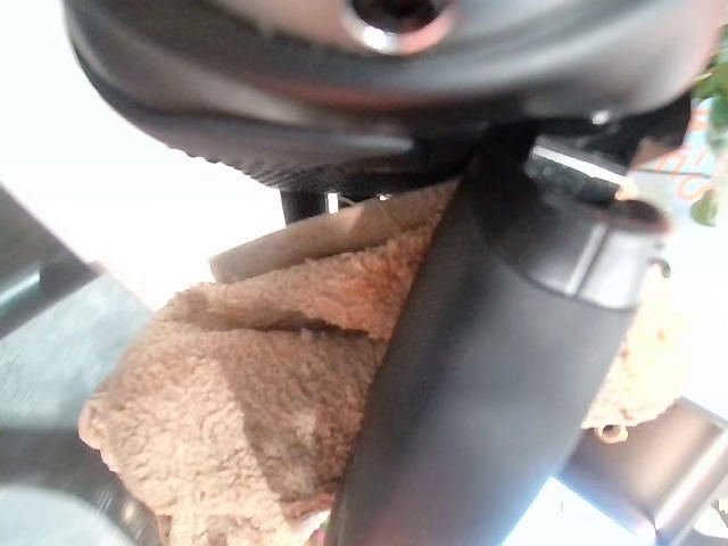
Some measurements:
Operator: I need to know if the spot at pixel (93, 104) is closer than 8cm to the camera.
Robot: No
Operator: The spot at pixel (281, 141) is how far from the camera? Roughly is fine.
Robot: ~6cm
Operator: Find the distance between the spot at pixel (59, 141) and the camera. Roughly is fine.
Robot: ~13cm
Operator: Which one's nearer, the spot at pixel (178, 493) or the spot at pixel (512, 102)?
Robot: The spot at pixel (512, 102)
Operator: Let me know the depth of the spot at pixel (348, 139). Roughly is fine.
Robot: ~6cm
